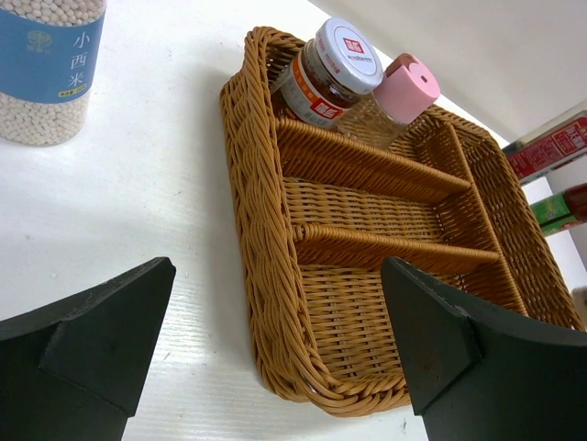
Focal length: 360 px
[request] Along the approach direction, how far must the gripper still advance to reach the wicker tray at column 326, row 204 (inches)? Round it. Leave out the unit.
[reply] 5
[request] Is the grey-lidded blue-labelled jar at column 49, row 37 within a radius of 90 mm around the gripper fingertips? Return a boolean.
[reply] false
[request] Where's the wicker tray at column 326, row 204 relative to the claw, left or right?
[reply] right
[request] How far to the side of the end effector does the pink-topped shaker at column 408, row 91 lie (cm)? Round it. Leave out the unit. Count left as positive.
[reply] -10
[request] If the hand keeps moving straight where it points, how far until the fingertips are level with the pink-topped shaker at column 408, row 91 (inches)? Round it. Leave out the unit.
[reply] 7
